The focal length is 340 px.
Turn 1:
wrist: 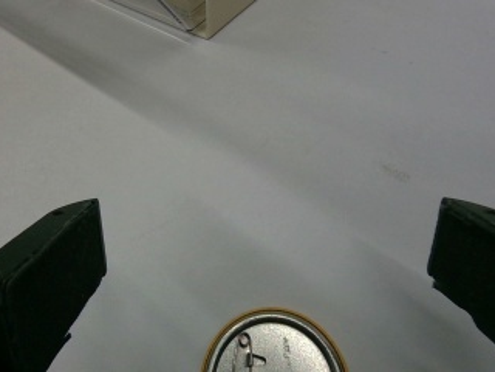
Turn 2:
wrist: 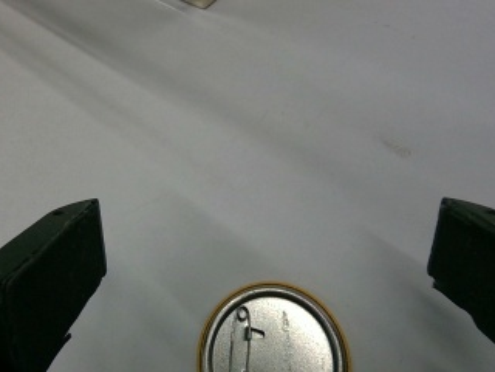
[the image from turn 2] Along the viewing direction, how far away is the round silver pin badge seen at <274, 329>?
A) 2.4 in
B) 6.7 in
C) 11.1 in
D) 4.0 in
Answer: D) 4.0 in
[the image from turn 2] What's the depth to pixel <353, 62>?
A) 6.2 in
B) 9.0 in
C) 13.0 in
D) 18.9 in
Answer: A) 6.2 in
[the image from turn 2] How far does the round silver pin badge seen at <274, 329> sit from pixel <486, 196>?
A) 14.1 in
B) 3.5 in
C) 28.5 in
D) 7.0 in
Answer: B) 3.5 in
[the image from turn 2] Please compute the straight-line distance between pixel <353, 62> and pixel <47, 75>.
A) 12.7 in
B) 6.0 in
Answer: B) 6.0 in
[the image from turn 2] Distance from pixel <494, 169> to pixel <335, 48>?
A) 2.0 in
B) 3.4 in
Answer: B) 3.4 in
